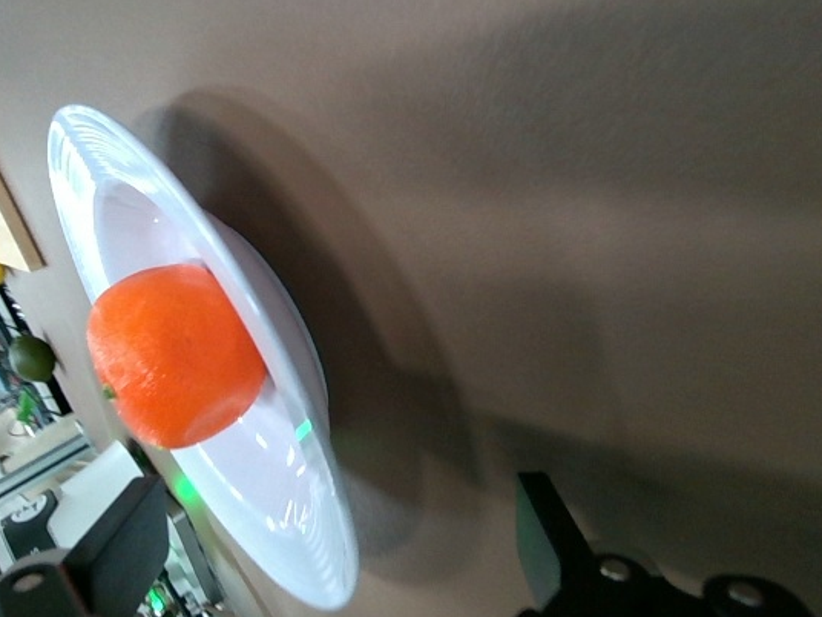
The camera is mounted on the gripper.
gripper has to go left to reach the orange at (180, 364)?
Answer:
Yes.
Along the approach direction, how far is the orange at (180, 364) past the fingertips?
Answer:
About 1.8 in.
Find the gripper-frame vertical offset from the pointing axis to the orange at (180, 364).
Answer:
Up by 0.8 in.
